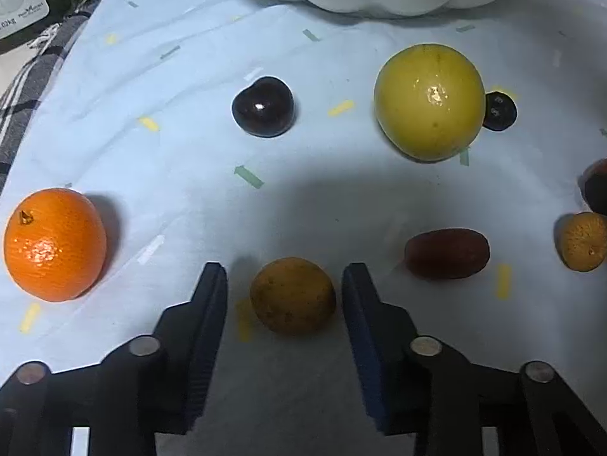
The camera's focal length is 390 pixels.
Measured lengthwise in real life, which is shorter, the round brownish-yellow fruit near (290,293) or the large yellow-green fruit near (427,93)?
The round brownish-yellow fruit.

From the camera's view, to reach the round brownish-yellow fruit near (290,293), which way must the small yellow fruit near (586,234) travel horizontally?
Left.

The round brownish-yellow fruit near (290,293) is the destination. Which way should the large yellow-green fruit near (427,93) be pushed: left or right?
Left.

